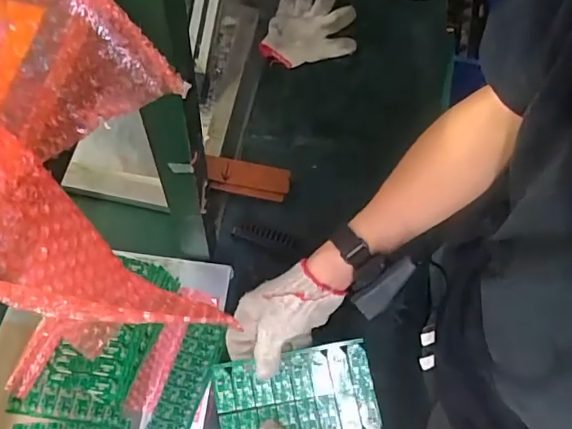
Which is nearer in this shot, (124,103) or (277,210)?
(124,103)

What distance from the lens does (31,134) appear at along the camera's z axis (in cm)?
25.0

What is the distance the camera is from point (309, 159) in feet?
2.638

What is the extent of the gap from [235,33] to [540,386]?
28.36 inches

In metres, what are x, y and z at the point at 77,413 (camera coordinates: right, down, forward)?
(-0.254, 0.243, 0.605)

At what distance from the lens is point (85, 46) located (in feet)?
0.977

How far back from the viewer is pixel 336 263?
0.508 m

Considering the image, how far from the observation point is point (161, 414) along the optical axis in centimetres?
61.0

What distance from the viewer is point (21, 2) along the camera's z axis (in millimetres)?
275

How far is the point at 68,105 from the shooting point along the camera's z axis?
280 mm

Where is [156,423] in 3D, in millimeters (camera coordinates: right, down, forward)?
(-157, 254, 606)

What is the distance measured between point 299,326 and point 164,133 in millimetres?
224

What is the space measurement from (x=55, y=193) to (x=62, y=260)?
3.6cm

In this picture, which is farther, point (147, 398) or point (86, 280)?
point (147, 398)

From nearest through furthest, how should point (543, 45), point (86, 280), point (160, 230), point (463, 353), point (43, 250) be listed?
point (43, 250) → point (86, 280) → point (543, 45) → point (463, 353) → point (160, 230)

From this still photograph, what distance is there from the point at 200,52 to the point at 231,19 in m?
0.149

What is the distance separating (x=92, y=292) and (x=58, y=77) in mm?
123

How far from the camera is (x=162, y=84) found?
320 mm

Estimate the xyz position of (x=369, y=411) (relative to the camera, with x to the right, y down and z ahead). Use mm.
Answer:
(86, 203, 525)

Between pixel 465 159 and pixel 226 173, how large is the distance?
0.367 metres

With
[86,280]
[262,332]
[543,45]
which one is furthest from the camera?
[262,332]

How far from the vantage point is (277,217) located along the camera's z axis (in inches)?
29.58
